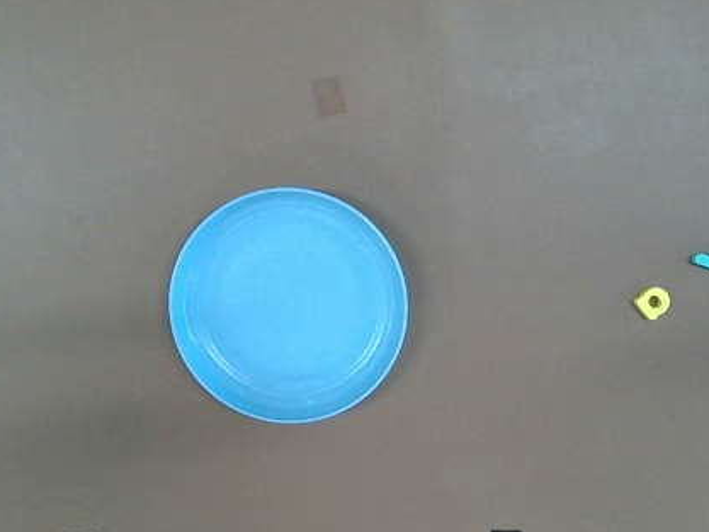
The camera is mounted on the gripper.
1. For this image, determine the depth of the blue plate at [286, 306]. (Unit: cm) A rough figure will do. Format: JSON
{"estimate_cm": 56}
2. Checking: how far is point [276, 203] from my camera right now, in cm? A rough figure will do. Format: JSON
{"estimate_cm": 54}
3. For the log: distance between point [276, 243] and point [276, 203], in cm? A rough figure will do. Format: JSON
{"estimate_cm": 3}
4. I need to know if point [456, 502] is closer than 38 centimeters to the camera. Format: JSON
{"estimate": false}
5. Give me the range from the camera to point [17, 9]. (Unit: cm) A rough figure will do. Format: JSON
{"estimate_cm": 54}
6. what depth is point [458, 228] at
(Unit: cm) A rough figure will do. Format: JSON
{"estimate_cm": 56}
